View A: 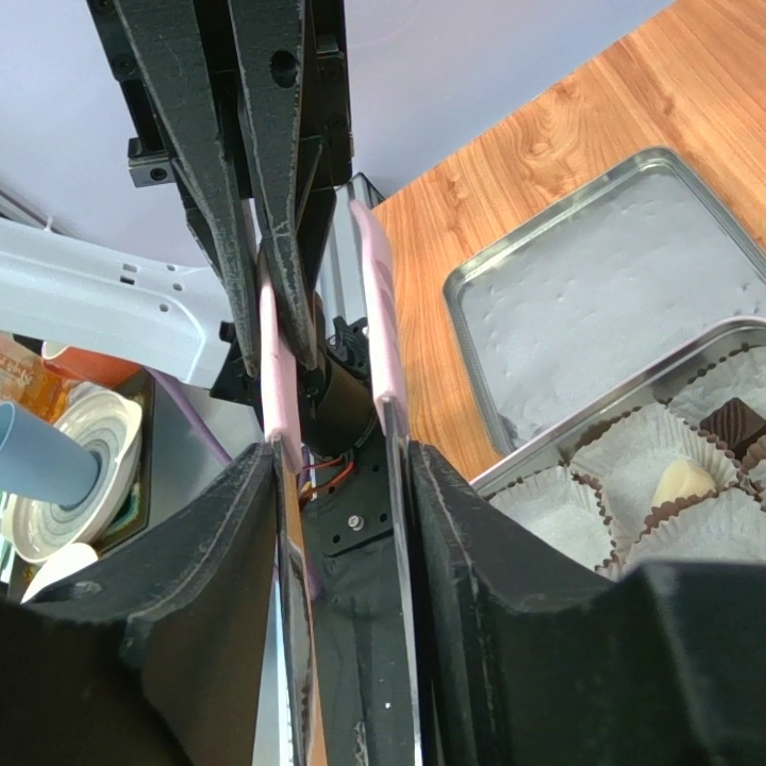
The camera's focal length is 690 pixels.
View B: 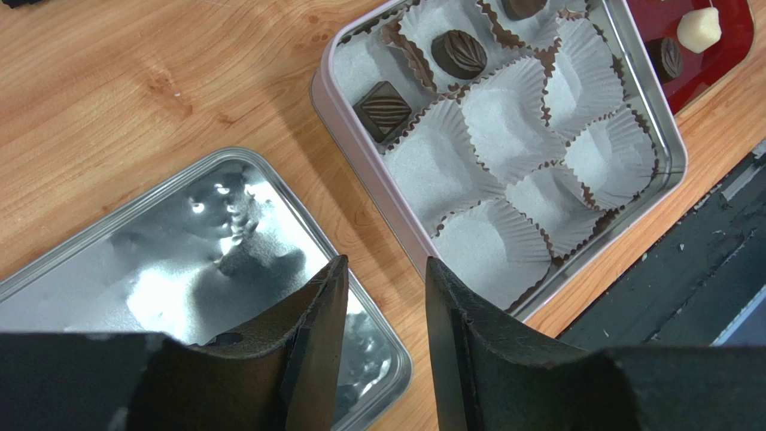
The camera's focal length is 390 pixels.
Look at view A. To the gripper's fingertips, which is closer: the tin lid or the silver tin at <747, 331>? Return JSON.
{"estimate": "silver tin"}
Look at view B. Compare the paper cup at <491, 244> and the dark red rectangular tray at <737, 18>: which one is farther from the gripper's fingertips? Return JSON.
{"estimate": "dark red rectangular tray"}
